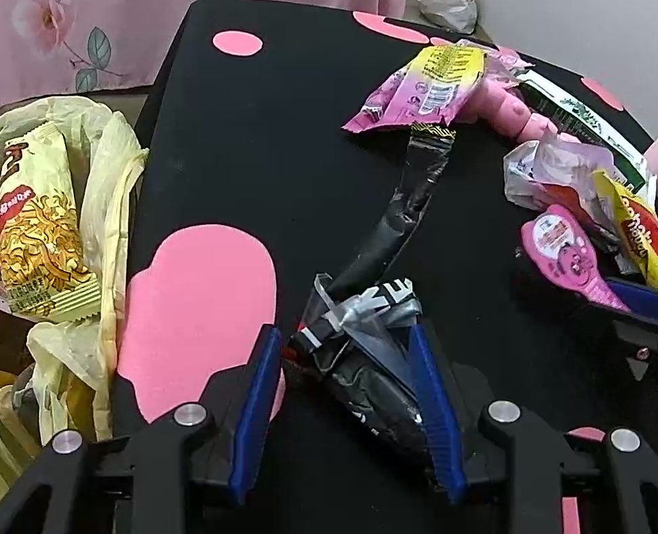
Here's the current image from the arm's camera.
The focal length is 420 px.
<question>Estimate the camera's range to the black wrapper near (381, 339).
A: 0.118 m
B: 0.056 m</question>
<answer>A</answer>
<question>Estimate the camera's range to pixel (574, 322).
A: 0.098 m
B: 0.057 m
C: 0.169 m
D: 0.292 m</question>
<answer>C</answer>
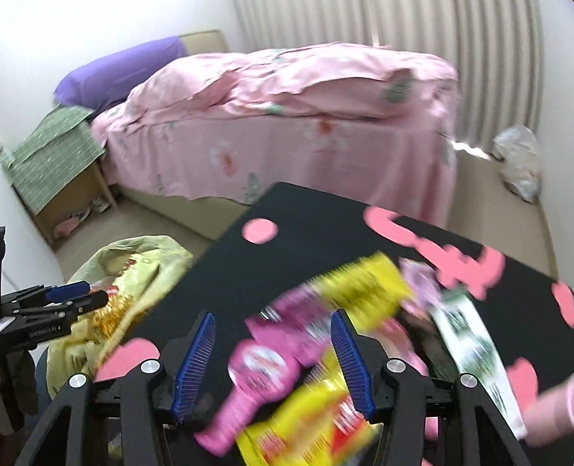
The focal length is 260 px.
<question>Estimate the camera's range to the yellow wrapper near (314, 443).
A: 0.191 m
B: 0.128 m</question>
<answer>B</answer>
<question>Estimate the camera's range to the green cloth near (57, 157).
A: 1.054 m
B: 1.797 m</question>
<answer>A</answer>
